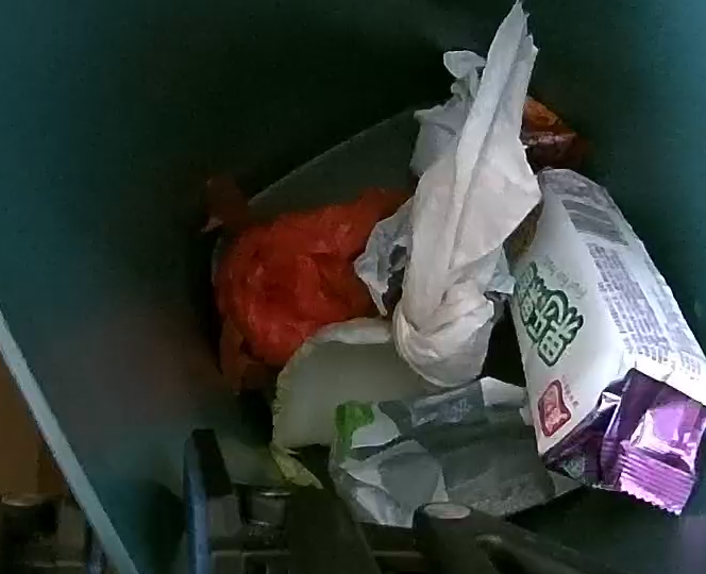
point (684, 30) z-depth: 22.9 cm
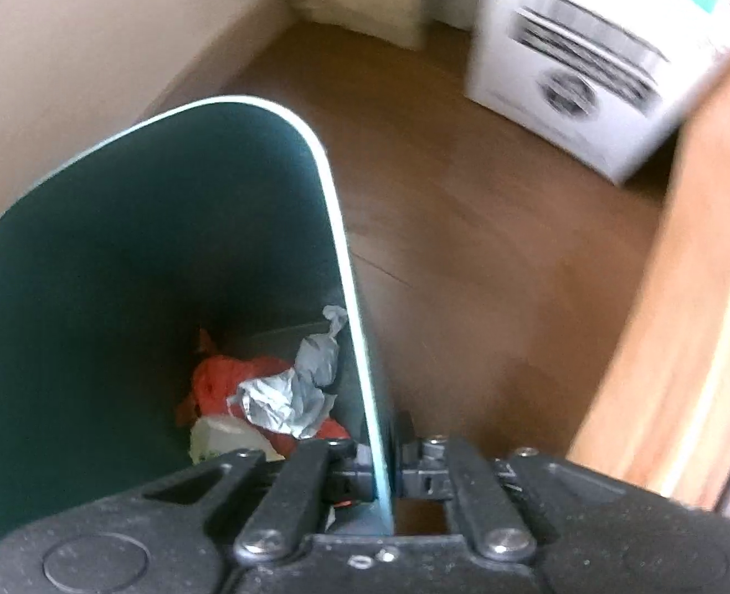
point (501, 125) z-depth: 46.3 cm
